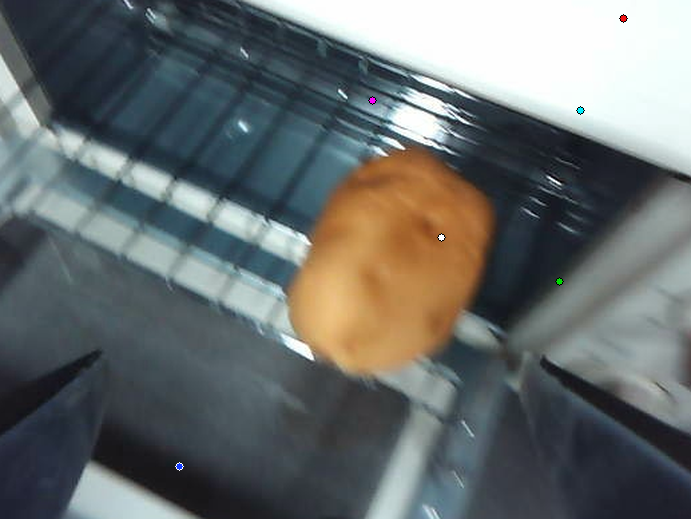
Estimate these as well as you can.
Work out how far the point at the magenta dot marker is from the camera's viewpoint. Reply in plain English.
The depth is 13.3 inches.

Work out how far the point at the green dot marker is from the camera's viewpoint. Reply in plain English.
About 8.4 inches from the camera.

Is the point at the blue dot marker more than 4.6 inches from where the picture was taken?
Yes

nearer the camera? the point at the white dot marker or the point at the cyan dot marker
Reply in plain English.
The point at the cyan dot marker sits closer.

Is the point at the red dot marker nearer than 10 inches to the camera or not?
Yes

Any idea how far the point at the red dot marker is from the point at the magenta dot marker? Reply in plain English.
approx 7.6 inches

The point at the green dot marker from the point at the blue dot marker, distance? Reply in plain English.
7.7 inches

